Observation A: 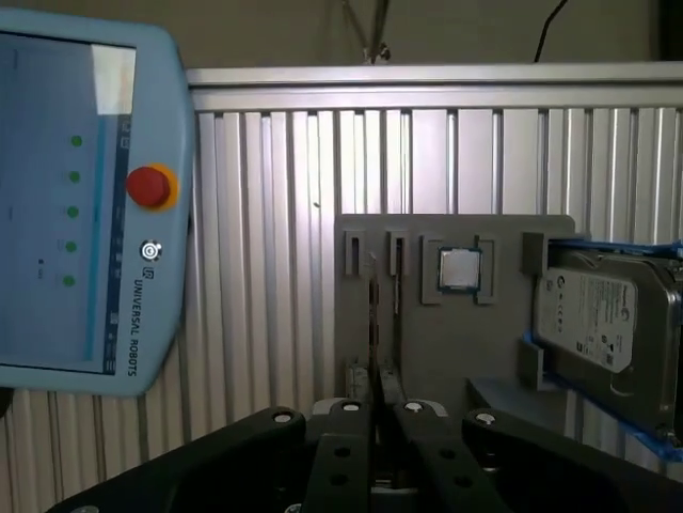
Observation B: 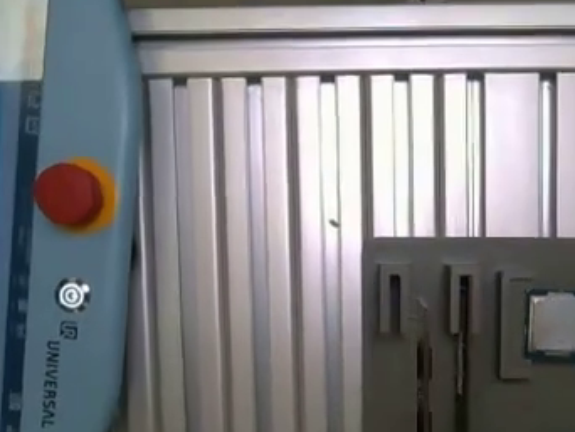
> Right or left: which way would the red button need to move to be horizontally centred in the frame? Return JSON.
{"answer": "right"}
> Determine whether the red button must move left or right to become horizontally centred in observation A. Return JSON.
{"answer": "right"}
